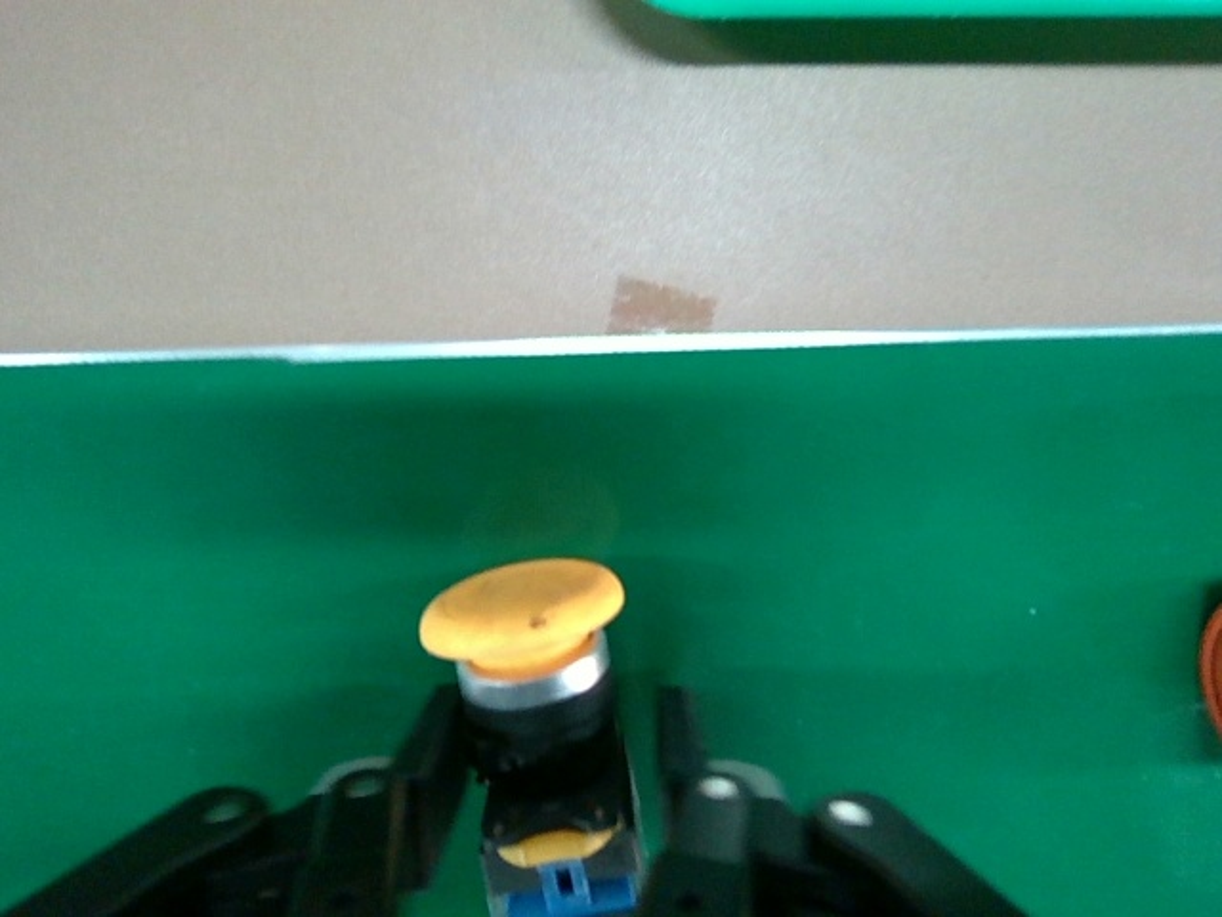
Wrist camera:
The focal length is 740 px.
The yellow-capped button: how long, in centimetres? 3.8
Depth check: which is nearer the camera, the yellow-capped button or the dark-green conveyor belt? yellow-capped button
